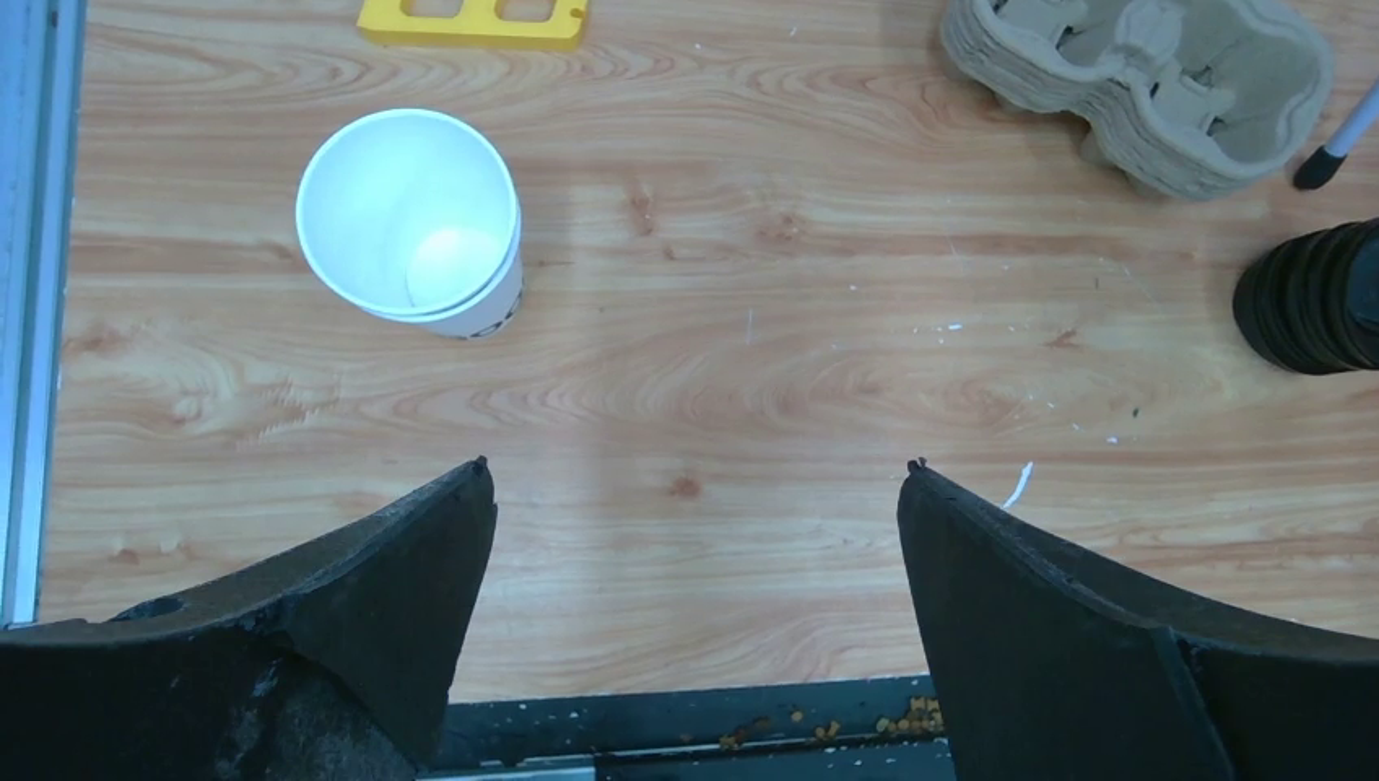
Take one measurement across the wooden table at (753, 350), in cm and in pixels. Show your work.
Physical span ~ 72.6 cm
Edge pixels: (64, 350), (1249, 350)
Apparent span = 1249 - 64 = 1185 px
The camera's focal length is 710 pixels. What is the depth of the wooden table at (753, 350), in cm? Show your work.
Depth = focal length * physical span / apparent span = 710 * 72.6 / 1185 = 43.5 cm
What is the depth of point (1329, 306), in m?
0.403
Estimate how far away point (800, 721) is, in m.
0.422
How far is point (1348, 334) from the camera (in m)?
0.397
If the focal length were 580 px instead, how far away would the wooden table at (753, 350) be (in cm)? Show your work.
Depth = focal length * physical span / apparent span = 580 * 72.6 / 1185 = 35.5 cm
